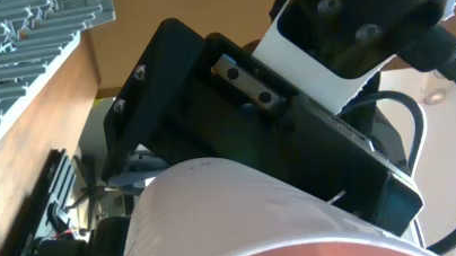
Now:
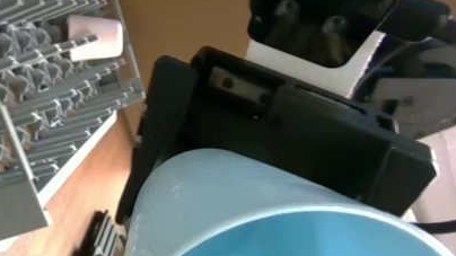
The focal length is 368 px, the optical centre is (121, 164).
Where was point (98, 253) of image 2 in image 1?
[53, 200]
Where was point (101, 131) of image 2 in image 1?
[59, 59]
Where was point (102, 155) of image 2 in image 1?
[60, 84]
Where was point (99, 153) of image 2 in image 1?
[57, 83]
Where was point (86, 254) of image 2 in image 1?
[39, 203]
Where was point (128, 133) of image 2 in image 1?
[91, 58]
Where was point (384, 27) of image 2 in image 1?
moved
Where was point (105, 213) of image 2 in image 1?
[62, 152]
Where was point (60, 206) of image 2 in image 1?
[9, 149]
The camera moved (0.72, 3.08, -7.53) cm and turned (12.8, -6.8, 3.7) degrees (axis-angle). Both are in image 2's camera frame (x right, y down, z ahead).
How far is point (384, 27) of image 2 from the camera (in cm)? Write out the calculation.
Same point in image 1: it moved, so can't triangulate
Depth ~ 13.3 cm
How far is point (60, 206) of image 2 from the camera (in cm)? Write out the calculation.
Same point in image 1: (9, 149)
Lens distortion: small
Corrected for the turn = (9, 149) rotated by (-12.8, 6.8, -3.7) degrees = (56, 237)
Parallax in y = 237 - 206 = 31 px
Pixels from centre = 237 - 164 = 73 px
Depth = (focal length * move down - pixels from centre * move ahead) / parallax = (368 * 3.08 - 73 * (-7.53)) / 31 = (1133.44 - (-549.69)) / 31 = 1683.13 / 31 = 54.3 cm
